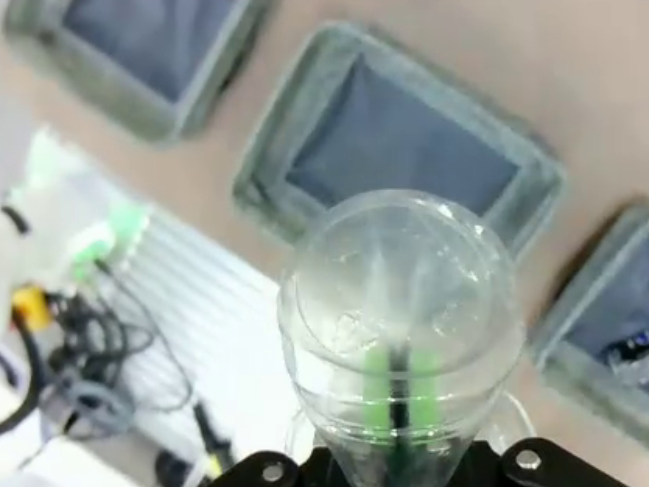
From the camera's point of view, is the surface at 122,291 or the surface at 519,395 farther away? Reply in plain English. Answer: I'd go with the surface at 122,291.
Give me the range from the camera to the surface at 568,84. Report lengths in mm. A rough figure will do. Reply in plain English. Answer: The surface at 568,84 sits about 534 mm away.
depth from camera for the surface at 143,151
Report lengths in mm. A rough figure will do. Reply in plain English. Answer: The camera is 673 mm from the surface at 143,151.
